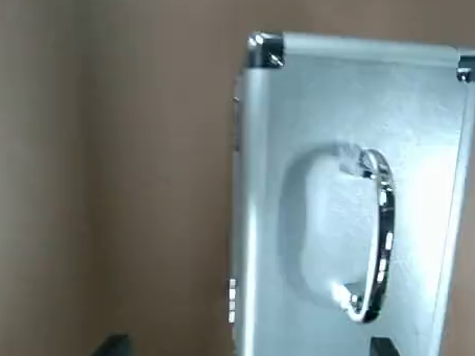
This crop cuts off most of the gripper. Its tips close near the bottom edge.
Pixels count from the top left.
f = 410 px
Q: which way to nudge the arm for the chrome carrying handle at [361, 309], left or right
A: right
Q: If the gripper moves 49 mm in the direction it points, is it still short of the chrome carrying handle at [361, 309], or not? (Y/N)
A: Y
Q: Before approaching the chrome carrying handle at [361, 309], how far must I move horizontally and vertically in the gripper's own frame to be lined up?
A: right: 60 mm, down: 21 mm
